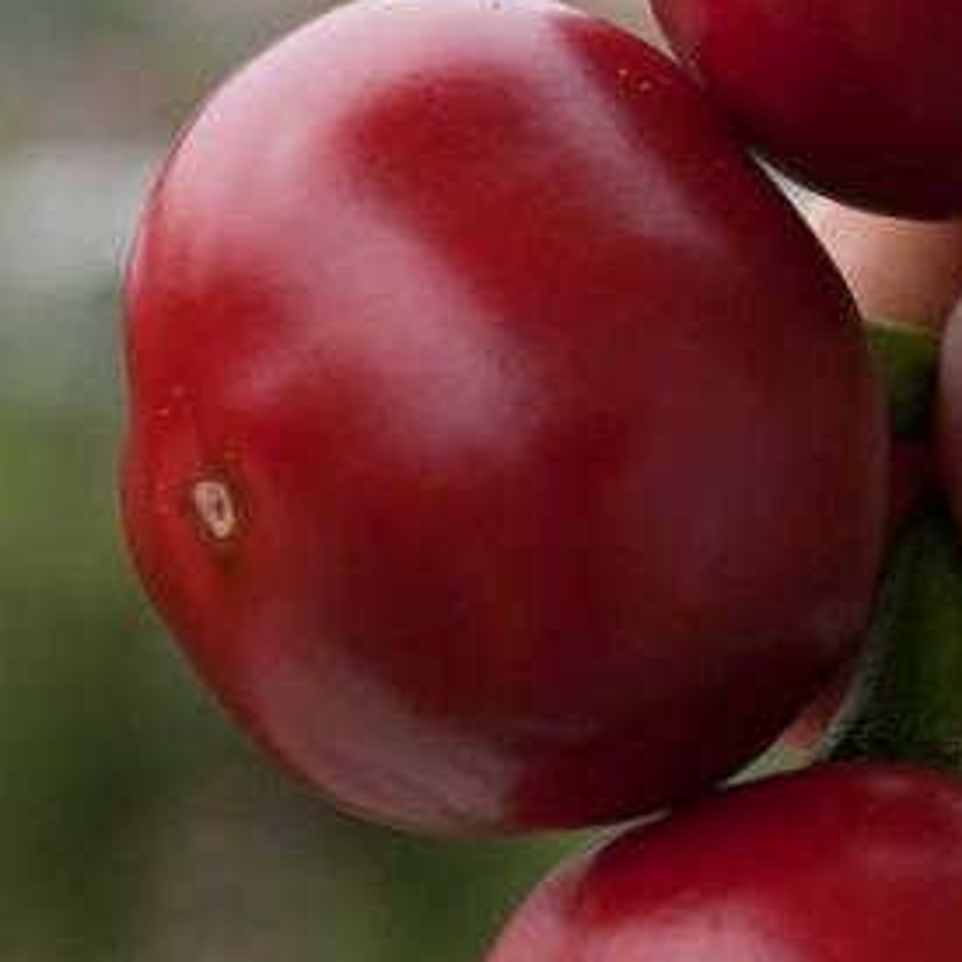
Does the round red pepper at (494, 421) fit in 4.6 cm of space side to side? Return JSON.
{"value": true}

